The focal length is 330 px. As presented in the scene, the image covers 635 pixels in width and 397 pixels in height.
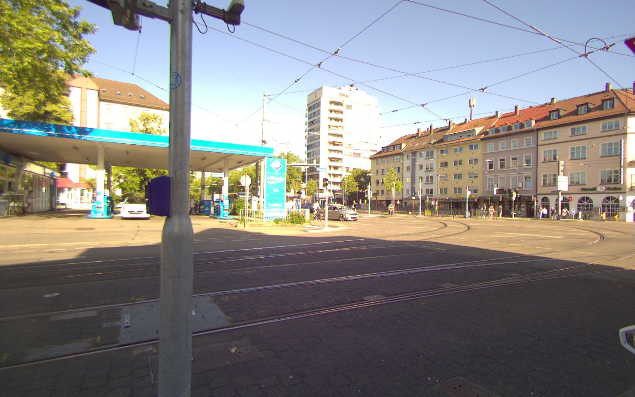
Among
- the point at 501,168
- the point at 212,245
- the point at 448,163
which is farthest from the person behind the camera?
the point at 448,163

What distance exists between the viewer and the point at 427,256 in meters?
8.20

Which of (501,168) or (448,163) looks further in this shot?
(448,163)

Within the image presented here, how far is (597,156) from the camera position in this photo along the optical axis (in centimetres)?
4763

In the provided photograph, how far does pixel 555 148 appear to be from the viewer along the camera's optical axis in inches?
2056

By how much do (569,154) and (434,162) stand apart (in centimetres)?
2570

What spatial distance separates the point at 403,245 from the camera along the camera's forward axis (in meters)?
10.3

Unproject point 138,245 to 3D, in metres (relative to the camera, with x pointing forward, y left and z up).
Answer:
(10.28, 5.74, -1.34)

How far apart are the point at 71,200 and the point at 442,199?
6764 centimetres

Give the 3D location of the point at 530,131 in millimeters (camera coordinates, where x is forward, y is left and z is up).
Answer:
(55715, -35976, 11382)

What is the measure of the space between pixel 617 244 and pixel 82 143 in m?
28.1

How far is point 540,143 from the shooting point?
54167 mm

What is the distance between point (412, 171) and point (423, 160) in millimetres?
3860

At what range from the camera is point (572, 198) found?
5023 cm

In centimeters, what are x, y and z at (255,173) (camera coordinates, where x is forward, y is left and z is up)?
(3386, 671, 278)

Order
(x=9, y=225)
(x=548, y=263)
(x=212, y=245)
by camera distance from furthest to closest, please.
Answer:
1. (x=9, y=225)
2. (x=212, y=245)
3. (x=548, y=263)

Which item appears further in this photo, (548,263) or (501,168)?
(501,168)

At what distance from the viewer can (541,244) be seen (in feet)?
36.5

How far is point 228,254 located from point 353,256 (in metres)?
3.15

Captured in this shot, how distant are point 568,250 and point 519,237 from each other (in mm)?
4025

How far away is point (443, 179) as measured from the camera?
70.9 meters

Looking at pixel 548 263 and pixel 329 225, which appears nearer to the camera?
pixel 548 263

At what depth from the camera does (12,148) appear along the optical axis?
2377 centimetres
